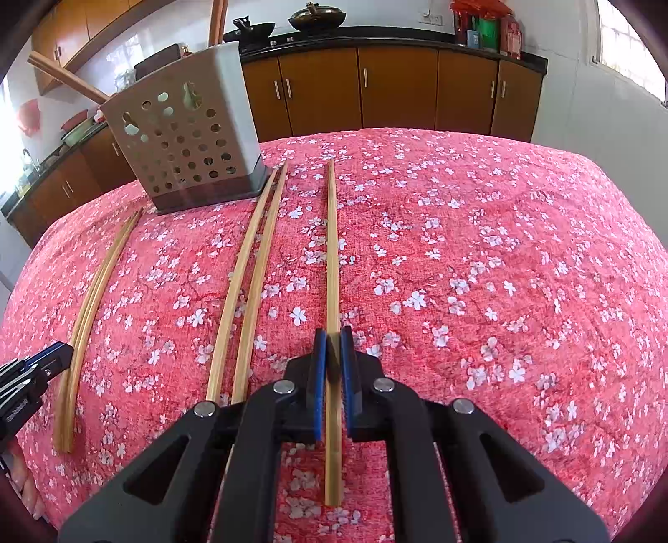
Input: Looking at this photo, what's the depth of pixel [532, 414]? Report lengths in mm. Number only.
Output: 86
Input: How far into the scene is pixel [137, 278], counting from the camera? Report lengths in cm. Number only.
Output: 17.0
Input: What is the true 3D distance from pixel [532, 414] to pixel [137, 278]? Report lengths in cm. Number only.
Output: 28.6
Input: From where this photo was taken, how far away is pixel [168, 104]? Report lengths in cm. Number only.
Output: 13.9
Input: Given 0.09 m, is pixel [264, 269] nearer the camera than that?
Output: No.
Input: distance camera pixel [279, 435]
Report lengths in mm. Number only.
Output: 60
